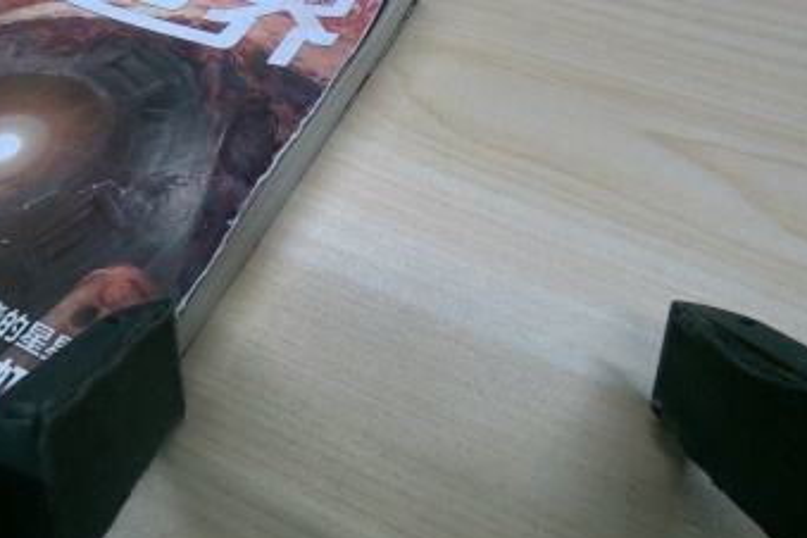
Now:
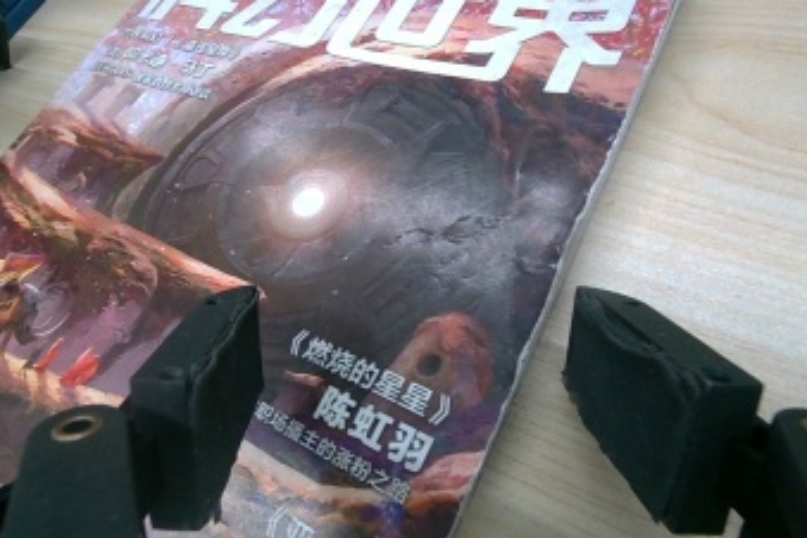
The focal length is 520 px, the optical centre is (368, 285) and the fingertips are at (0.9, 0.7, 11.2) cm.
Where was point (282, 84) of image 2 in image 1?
[4, 23]
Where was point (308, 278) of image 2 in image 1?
out of view
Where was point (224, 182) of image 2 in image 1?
out of view
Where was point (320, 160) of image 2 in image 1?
[26, 106]
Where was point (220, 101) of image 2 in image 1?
out of view
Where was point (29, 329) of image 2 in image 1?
out of view
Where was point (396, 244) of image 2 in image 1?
[84, 194]
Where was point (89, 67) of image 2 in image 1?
out of view
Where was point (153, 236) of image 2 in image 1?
out of view
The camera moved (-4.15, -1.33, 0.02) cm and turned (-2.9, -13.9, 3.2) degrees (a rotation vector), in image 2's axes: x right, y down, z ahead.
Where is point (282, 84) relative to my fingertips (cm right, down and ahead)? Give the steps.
In image 1: (4, 23)
Lens distortion: small
Corrected for the turn = (4, 23) rotated by (2.9, 13.9, -3.2) degrees = (149, 41)
Parallax in x = 149 - 282 = -133 px
Pixels from centre = 149 - 368 = -219 px
Depth = (focal length * move right - pixels from centre * move ahead) / parallax = (520 * (-4.15) - (-219) * 0.02) / (-133) = (-2158 - (-4.38)) / (-133) = -2153.62 / (-133) = 16.2 cm
Right of the camera = (x - centre x) * depth / focal length = (282 - 368) * 16.2 / 520 = -2.7 cm
Down from the camera = (y - centre y) * depth / focal length = (84 - 285) * 16.2 / 520 = -6.3 cm
From the fingertips = (right, down, depth) - fingertips = (-2.7, -6.3, 16.2) - (0.9, 0.7, 11.2) = (-3.6, -7.0, 5.0) cm
Between the fingers? no
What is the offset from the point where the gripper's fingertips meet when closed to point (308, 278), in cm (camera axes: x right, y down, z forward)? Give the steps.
In image 1: out of view, so can't triangulate
Depth by eye ≈ 12.6 cm
Right of the camera = (x - centre x) * depth / focal length = (308 - 368) * 12.6 / 520 = -1.5 cm
Down from the camera = (y - centre y) * depth / focal length = (278 - 285) * 12.6 / 520 = -0.2 cm
From the fingertips = (right, down, depth) - fingertips = (-1.5, -0.2, 12.6) - (0.9, 0.7, 11.2) = (-2.4, -0.9, 1.4) cm
Between the fingers? no
